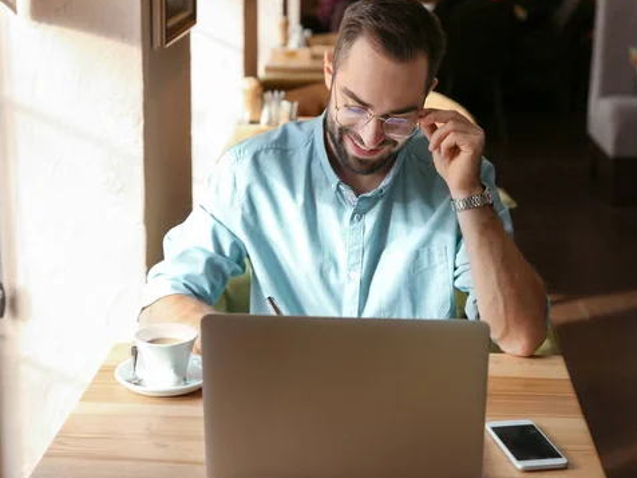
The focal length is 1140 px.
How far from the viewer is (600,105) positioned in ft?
20.3

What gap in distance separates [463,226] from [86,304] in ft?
2.76

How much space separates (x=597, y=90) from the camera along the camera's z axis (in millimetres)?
6278

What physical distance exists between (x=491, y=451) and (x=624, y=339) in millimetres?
2713

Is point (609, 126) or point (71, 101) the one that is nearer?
point (71, 101)

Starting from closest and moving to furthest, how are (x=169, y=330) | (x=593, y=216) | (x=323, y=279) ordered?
(x=169, y=330) < (x=323, y=279) < (x=593, y=216)

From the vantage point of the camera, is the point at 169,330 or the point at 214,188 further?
the point at 214,188

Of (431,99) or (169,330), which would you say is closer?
(169,330)

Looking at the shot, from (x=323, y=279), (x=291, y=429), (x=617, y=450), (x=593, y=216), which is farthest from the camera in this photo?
(x=593, y=216)

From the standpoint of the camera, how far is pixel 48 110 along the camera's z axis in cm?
215

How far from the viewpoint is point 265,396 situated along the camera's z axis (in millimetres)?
1307

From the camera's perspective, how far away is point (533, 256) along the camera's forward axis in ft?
16.4

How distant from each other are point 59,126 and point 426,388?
3.70 feet

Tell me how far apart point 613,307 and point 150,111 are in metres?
2.66

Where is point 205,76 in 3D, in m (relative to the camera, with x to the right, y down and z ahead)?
(-0.41, -0.58, 4.10)

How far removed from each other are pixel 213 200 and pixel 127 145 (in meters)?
0.27

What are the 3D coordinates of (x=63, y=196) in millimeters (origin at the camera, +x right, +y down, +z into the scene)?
(-493, -83, 2213)

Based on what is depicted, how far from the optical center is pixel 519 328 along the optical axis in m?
1.80

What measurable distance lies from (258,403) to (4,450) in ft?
4.40

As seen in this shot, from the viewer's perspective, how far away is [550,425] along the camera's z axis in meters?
1.55

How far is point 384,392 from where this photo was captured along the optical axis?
51.0 inches

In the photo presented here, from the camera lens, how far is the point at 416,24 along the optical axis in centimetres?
183

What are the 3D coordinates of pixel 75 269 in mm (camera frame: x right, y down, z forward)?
(-479, 61, 2259)
